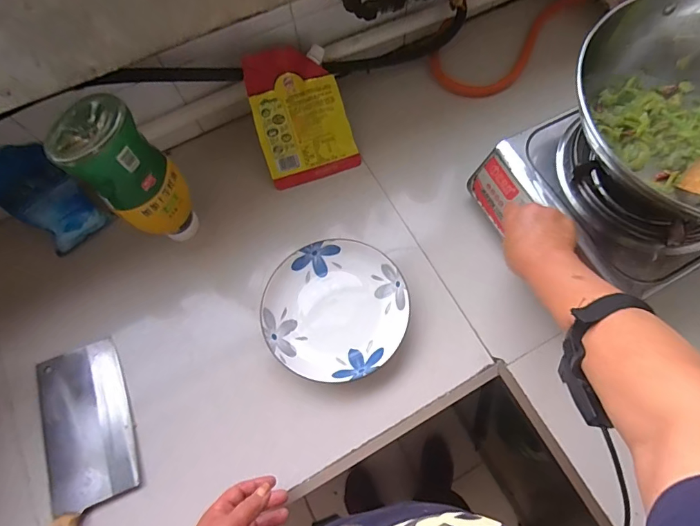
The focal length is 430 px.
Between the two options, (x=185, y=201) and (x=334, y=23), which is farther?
(x=334, y=23)

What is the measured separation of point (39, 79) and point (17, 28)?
0.213ft

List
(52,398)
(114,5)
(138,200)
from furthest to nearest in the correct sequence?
(52,398)
(138,200)
(114,5)

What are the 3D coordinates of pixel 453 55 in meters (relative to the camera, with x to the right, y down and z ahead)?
(0.219, -0.435, 0.878)

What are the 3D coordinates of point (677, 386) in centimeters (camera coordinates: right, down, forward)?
(20.5, 7.7, 25.0)

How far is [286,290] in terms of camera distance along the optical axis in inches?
24.35

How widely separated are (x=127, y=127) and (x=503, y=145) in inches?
18.79

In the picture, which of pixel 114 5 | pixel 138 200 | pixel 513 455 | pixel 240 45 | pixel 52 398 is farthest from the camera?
pixel 513 455

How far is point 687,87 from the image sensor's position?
1.799 feet

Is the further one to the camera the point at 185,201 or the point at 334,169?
the point at 334,169

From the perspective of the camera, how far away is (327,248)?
0.633m

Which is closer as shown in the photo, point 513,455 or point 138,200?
point 138,200

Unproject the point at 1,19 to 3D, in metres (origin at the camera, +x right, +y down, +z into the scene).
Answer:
(-0.325, -0.228, 0.432)

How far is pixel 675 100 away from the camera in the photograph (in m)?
0.548

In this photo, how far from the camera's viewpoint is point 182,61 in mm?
634

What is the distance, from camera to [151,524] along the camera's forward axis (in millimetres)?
564

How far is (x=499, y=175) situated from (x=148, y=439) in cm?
59.5

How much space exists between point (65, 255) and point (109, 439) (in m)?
0.292

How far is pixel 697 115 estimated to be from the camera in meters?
0.521

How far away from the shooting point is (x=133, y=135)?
503 millimetres

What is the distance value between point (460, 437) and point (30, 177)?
42.11 inches

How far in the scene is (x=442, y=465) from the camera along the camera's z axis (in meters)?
1.140

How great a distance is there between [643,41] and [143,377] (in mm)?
812
